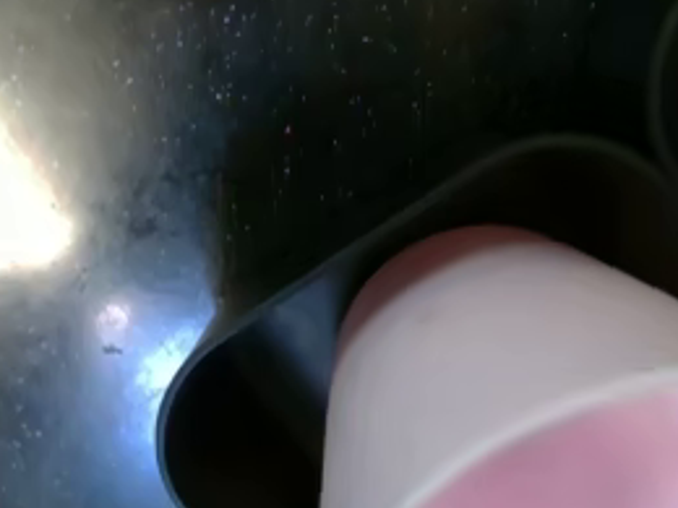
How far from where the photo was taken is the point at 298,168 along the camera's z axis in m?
0.168

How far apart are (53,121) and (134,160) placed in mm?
17

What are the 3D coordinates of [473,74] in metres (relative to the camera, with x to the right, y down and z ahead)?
(0.027, -0.036, 0.169)

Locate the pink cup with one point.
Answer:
[582, 472]

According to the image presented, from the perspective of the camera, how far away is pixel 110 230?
166 mm

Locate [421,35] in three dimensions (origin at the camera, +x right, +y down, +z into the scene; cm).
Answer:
(1.6, -4.3, 16.5)

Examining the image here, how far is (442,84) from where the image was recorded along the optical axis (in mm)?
168

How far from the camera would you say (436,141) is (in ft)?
0.562

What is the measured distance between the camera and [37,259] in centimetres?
16.5

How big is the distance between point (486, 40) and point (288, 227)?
2.14 inches

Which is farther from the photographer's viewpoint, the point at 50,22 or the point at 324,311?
the point at 324,311

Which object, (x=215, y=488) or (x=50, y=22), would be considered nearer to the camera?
(x=50, y=22)

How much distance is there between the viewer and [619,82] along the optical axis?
0.173 m

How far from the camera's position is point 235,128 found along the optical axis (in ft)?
0.539

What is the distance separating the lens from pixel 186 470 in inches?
6.95

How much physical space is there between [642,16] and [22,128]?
12.3cm

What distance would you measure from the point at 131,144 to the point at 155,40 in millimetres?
21

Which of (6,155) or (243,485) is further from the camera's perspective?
(243,485)
